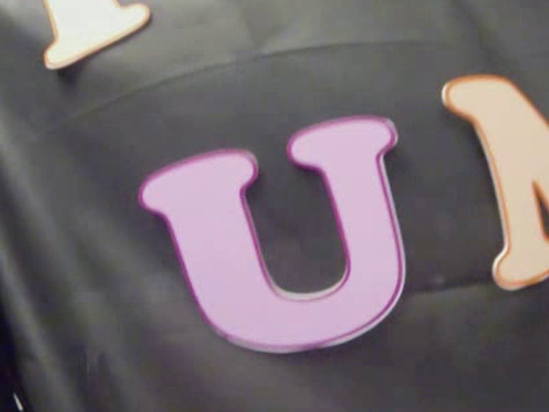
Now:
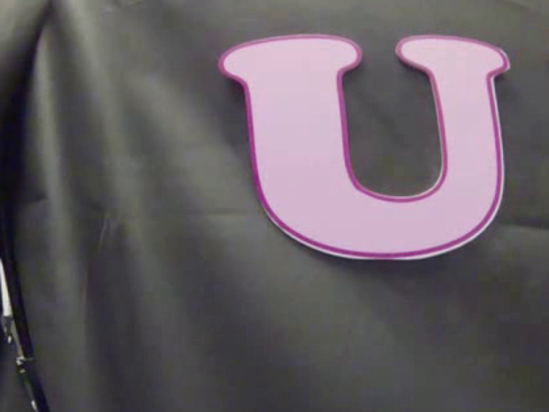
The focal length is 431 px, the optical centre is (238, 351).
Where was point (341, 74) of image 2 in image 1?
[243, 190]
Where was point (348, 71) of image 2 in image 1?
[248, 186]
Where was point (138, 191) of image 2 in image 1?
[112, 312]
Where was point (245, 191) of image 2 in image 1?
[190, 311]
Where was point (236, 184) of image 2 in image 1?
[181, 306]
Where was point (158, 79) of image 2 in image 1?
[99, 217]
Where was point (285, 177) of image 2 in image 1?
[216, 296]
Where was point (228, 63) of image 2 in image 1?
[146, 197]
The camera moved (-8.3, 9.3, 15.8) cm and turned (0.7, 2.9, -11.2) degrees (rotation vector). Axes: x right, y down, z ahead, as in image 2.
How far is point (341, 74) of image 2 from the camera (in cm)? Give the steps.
Match in image 1: (243, 190)
Lens distortion: too large to triangulate
Depth by eye ≈ 33.1 cm
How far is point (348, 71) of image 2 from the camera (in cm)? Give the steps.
Match in image 1: (248, 186)
Lens distortion: too large to triangulate
Depth by eye ≈ 33.1 cm
